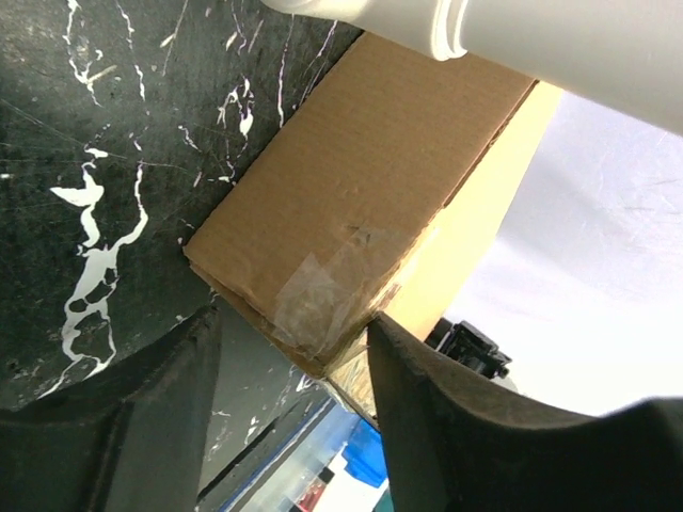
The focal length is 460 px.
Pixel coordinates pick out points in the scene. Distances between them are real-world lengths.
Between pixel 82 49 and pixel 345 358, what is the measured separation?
106 millimetres

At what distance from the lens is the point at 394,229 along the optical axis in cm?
14.4

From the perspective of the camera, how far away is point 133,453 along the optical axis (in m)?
0.066

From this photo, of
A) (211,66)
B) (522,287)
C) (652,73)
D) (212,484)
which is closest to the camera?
(652,73)

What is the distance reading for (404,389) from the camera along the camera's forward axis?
9.2 centimetres

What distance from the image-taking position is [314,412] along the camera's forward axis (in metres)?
0.518

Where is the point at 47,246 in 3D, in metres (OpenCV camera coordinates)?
(-0.071, -0.002, 0.104)

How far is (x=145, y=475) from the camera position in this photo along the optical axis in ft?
0.233

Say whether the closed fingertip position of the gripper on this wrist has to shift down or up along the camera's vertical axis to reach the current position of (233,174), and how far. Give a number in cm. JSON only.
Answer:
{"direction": "up", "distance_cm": 4.6}

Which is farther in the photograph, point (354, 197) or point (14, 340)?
point (354, 197)

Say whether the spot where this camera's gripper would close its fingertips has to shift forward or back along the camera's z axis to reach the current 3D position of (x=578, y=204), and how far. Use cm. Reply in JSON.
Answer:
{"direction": "forward", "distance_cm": 60.7}

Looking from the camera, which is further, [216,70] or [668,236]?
[668,236]

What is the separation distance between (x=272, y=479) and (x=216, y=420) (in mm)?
307

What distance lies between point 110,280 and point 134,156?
0.127ft

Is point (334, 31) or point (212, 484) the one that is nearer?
point (334, 31)

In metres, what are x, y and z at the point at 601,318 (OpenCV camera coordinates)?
(0.433, 0.105, 0.810)

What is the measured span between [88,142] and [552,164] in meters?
0.767

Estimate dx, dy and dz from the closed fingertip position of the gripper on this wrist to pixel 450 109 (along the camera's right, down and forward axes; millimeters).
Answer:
(52, -68, 9)

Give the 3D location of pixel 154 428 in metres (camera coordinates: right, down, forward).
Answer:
(-0.032, 0.029, 0.075)

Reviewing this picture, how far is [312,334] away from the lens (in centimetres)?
13.5

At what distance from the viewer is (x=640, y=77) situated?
93mm

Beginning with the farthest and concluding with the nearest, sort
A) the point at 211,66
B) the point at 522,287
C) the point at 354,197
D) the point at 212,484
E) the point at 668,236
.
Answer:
the point at 522,287 → the point at 668,236 → the point at 212,484 → the point at 354,197 → the point at 211,66

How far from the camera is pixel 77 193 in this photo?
4.08 inches

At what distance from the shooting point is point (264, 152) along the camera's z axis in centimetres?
16.0

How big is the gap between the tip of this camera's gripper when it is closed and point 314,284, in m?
0.015

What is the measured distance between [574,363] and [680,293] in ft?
0.687

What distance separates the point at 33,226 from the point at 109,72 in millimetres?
39
